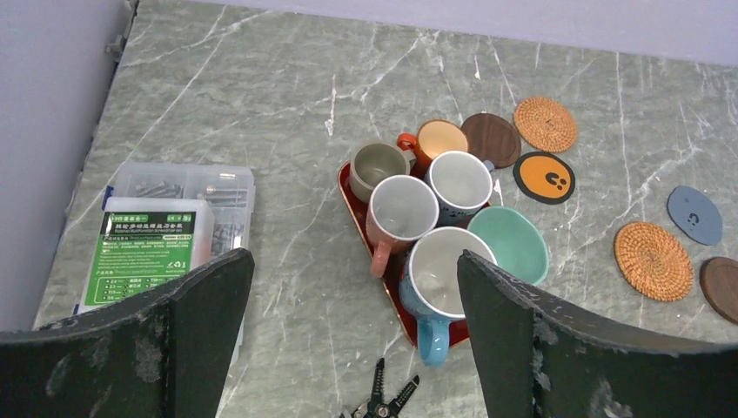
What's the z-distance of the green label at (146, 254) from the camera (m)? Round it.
roughly 0.31 meters
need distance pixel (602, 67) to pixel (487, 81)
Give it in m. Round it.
roughly 0.23 meters
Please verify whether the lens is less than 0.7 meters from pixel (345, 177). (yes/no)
yes
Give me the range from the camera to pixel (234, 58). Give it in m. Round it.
roughly 0.52 meters
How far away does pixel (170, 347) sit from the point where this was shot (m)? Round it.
roughly 0.09 meters
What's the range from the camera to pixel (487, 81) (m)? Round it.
roughly 0.58 meters
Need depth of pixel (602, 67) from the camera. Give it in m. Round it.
roughly 0.63 meters
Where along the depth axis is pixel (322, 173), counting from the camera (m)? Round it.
roughly 0.47 meters
